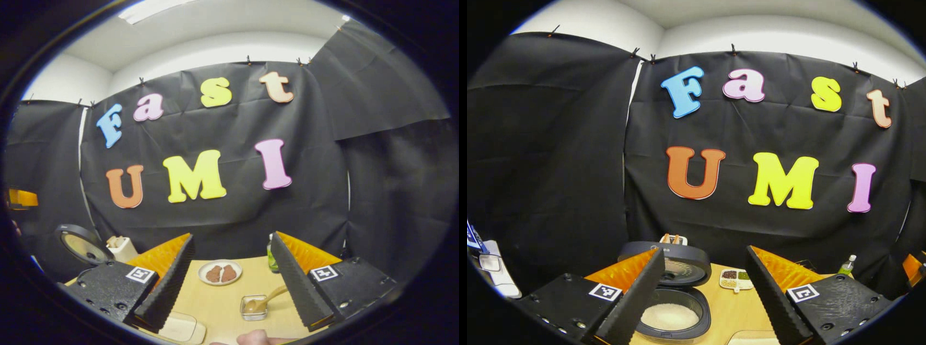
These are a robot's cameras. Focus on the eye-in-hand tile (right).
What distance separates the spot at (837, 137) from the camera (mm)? 650 millimeters
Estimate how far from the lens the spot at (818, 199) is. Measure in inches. 27.1 inches
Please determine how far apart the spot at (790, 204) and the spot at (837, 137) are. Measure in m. 0.459 meters
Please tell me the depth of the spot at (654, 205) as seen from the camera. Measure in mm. 962 millimeters
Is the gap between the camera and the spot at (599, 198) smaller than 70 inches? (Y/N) Y
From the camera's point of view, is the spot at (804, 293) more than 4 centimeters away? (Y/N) Y
